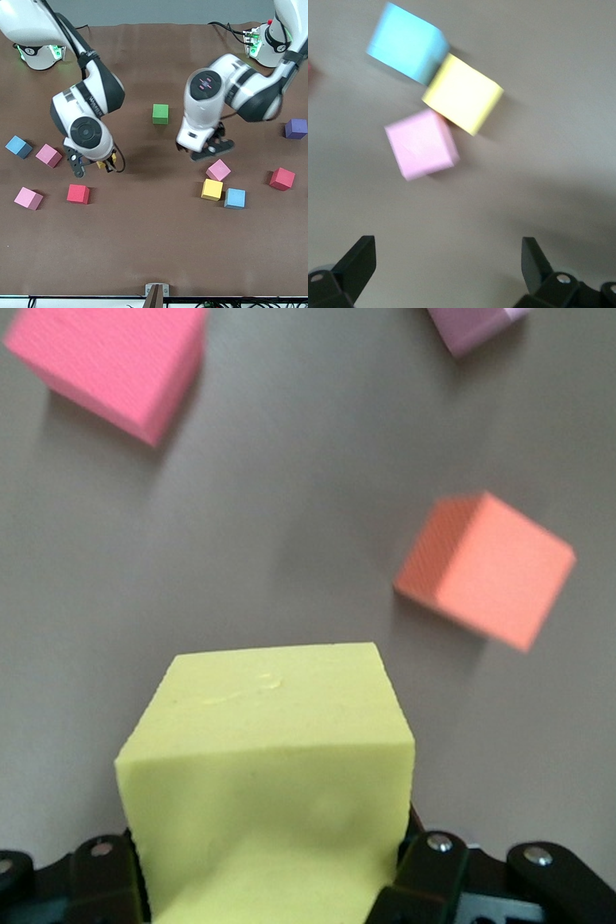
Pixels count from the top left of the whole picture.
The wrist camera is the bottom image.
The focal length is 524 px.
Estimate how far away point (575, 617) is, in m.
0.353
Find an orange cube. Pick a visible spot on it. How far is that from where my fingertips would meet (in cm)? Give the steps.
Where the fingertips would meet: at (281, 792), depth ≈ 16.4 cm
Orange cube: at (484, 568), depth ≈ 26.9 cm
Ahead = object depth - fingertip depth = 26.9 - 16.4 = 10.5 cm
Right of the fingertips ≈ 9.8 cm
Down from the fingertips ≈ -7.7 cm
Straight-line distance = √(ahead² + right² + down²) = √(10.5² + 9.8² + (-7.7)²) = 16.3 cm
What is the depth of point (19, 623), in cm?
27.9
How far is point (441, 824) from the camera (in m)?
0.350
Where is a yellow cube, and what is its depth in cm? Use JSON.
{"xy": [274, 803], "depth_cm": 10.6}
